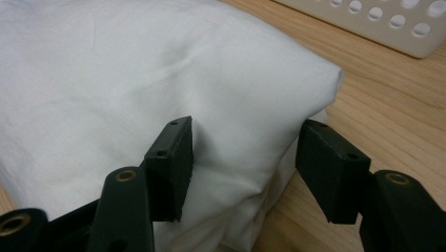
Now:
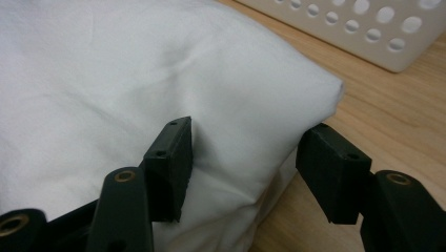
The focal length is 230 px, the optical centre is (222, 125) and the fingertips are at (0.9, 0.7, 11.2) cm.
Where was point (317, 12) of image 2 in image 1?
[340, 1]
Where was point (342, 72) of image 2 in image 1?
[365, 59]
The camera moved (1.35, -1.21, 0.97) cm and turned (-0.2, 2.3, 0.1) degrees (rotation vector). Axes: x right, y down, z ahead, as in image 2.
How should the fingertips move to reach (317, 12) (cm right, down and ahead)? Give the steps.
Match in image 1: (340, 1)
Lens distortion: small
Corrected for the turn = (340, 1) rotated by (0.2, -2.3, -0.1) degrees = (329, 2)
Parallax in x = 329 - 317 = 12 px
Pixels from centre = 329 - 222 = 107 px
Depth = (focal length · move right - pixels from centre · move ahead) / parallax = (230 · 1.35 - 107 · 0.97) / 12 = (310.5 - 103.79) / 12 = 206.71 / 12 = 17.2 cm
Right of the camera ≈ 7.2 cm
Down from the camera ≈ -8.6 cm
From the fingertips = (right, down, depth) - fingertips = (7.2, -8.6, 17.2) - (0.9, 0.7, 11.2) = (6.3, -9.3, 6.0) cm
Between the fingers? no
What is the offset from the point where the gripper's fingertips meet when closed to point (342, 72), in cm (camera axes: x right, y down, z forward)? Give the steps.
Match in image 1: (365, 59)
Lens distortion: small
Corrected for the turn = (365, 59) rotated by (0.2, -2.3, -0.1) degrees = (353, 59)
Parallax in y = 59 - 72 = -13 px
Pixels from centre = 59 - 125 = -66 px
Depth = (focal length · move down - pixels from centre · move ahead) / parallax = (230 · (-1.21) - (-66) · 0.97) / (-13) = (-278.3 - (-64.02)) / (-13) = -214.28 / (-13) = 16.5 cm
Right of the camera = (x - centre x) · depth / focal length = (342 - 222) · 16.5 / 230 = 8.6 cm
Down from the camera = (y - centre y) · depth / focal length = (72 - 125) · 16.5 / 230 = -3.8 cm
From the fingertips = (right, down, depth) - fingertips = (8.6, -3.8, 16.5) - (0.9, 0.7, 11.2) = (7.7, -4.5, 5.3) cm
Between the fingers? no
